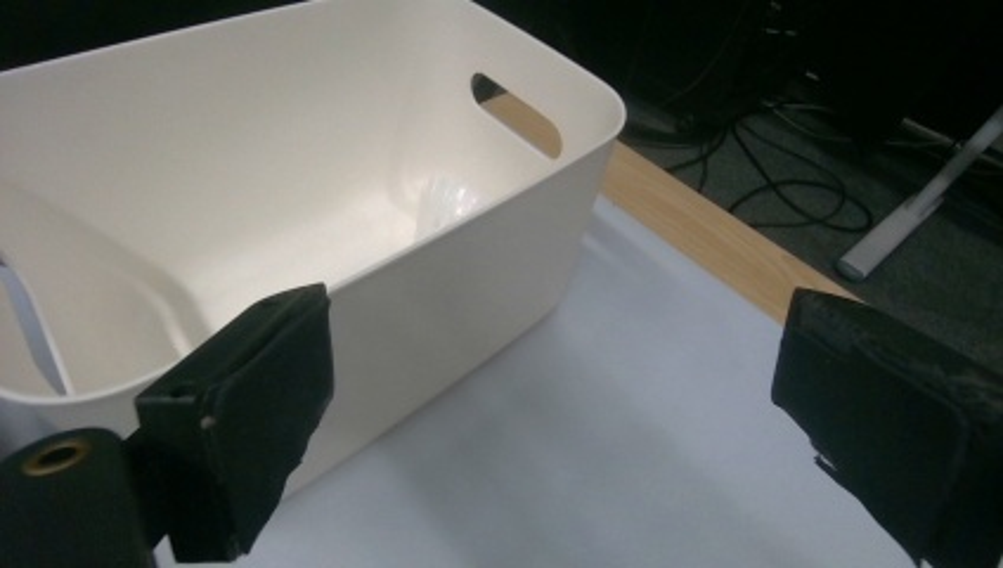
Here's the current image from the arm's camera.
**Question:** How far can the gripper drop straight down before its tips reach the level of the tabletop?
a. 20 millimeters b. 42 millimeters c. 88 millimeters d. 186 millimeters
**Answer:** d

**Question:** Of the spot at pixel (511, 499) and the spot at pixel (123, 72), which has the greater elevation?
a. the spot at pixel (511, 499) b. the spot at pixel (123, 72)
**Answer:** b

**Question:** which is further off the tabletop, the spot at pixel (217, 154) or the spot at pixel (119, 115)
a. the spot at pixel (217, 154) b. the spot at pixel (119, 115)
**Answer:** b

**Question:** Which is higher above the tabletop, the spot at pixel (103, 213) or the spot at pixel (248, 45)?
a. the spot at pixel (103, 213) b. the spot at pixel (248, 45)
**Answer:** b

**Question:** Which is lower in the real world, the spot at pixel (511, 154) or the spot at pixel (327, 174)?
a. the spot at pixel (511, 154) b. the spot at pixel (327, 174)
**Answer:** b

